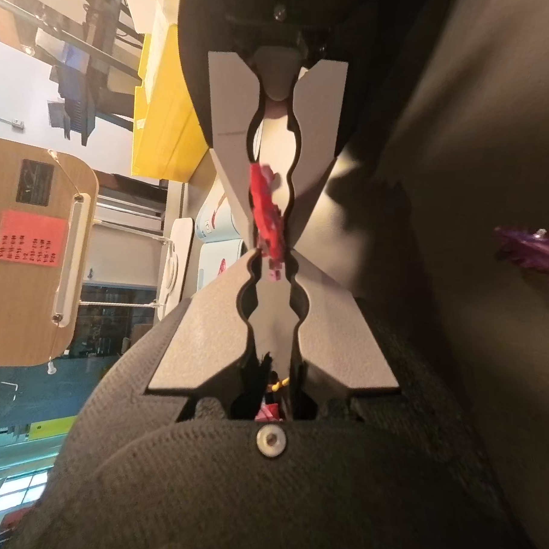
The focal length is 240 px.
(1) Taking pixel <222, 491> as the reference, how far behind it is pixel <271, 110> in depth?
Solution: about 118 mm
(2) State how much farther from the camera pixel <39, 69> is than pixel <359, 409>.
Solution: about 3922 mm
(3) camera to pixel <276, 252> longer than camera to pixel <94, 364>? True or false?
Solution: false
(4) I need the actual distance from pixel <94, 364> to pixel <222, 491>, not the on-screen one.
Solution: about 6049 mm
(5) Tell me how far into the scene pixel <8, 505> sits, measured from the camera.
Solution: about 3957 mm
